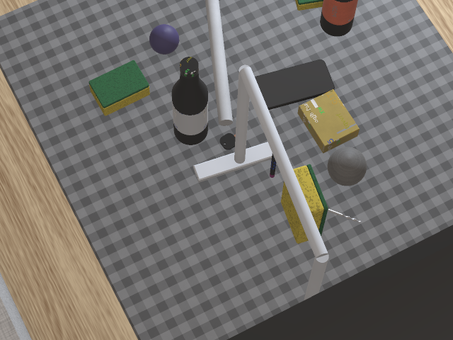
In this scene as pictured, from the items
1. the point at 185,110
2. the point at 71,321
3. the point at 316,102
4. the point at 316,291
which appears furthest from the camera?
the point at 71,321

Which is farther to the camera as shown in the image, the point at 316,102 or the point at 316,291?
the point at 316,102

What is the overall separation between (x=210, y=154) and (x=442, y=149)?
0.404 meters

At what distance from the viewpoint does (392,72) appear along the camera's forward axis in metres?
2.075

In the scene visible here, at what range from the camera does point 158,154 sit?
2.001m

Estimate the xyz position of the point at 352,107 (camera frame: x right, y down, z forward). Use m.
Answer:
(0.224, -0.111, 2.045)

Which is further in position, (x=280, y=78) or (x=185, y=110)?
(x=280, y=78)

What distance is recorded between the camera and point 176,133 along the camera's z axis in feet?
6.548

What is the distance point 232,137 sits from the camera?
2.013 metres

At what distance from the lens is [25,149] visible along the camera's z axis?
9.299 feet

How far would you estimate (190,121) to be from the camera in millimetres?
1925

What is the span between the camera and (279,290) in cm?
190.4

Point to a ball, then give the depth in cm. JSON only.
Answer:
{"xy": [347, 166], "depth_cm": 192.8}

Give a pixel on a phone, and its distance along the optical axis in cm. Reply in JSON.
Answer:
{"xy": [295, 83], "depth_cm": 205.3}

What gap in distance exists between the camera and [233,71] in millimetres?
2070

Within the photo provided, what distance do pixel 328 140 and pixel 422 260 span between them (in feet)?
2.117

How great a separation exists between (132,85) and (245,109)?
29.5cm

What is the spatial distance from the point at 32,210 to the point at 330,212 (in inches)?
40.71

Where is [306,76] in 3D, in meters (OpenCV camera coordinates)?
(0.143, -0.166, 2.059)
